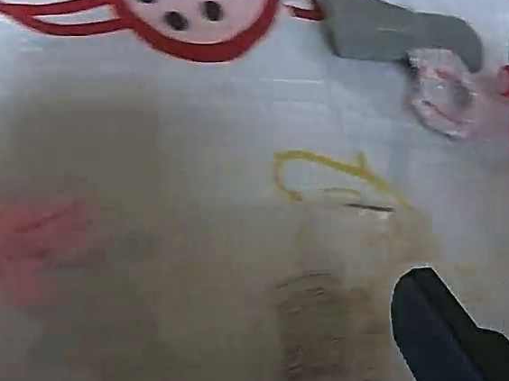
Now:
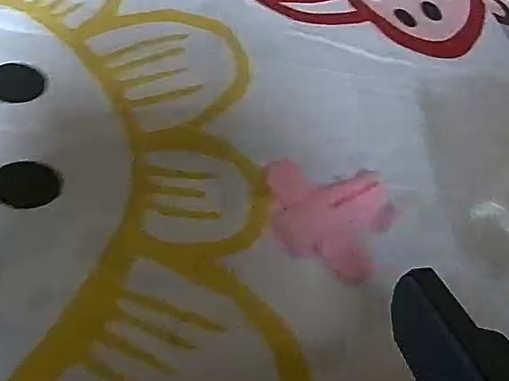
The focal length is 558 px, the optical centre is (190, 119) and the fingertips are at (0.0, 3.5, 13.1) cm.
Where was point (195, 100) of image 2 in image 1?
out of view
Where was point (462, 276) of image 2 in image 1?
[164, 302]
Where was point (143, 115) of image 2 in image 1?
out of view
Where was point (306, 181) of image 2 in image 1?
[7, 206]
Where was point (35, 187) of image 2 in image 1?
out of view
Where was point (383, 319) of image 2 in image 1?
[62, 346]
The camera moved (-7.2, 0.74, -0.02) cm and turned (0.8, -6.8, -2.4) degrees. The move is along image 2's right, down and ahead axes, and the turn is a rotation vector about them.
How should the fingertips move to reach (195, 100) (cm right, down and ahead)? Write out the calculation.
Match in image 1: out of view, so can't triangulate
Depth by eye ≈ 17.9 cm
Right of the camera = (x − centre x) × depth ÷ focal length = (195 − 190) × 17.9 ÷ 558 = 0.2 cm
Down from the camera = (y − centre y) × depth ÷ focal length = (100 − 119) × 17.9 ÷ 558 = -0.6 cm
Offset = (right, down, depth) − fingertips = (0.2, -0.6, 17.9) − (0.0, 3.5, 13.1) = (0.2, -4.1, 4.8) cm
Would the fingertips close on that exact spot? no
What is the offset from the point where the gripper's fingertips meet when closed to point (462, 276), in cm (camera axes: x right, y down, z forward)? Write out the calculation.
Match in image 1: (164, 302)
Lens distortion: too large to triangulate
Depth by eye ≈ 15.0 cm
Right of the camera ≈ 8.2 cm
Down from the camera ≈ 4.8 cm
Offset = (right, down, depth) − fingertips = (8.2, 4.8, 15.0) − (0.0, 3.5, 13.1) = (8.2, 1.3, 1.9) cm
Would the fingertips close on that exact spot? no
